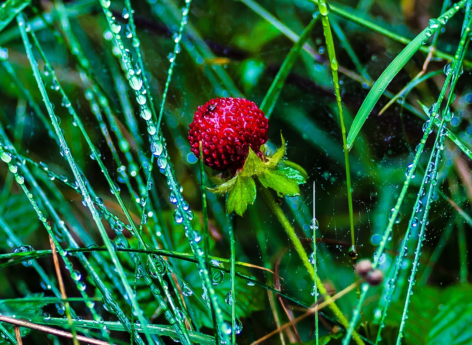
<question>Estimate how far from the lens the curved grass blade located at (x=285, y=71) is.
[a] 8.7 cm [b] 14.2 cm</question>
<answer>a</answer>
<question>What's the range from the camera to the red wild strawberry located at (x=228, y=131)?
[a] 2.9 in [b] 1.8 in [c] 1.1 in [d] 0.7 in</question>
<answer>a</answer>
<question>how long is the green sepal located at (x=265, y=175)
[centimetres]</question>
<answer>1.4 cm</answer>
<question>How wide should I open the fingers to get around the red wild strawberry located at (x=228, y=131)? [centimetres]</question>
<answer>1.3 cm</answer>
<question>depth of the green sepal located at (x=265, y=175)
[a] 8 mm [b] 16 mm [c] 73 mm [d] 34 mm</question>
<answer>c</answer>
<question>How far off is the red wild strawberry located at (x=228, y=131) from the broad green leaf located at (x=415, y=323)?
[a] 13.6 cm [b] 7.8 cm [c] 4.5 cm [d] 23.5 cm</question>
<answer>c</answer>
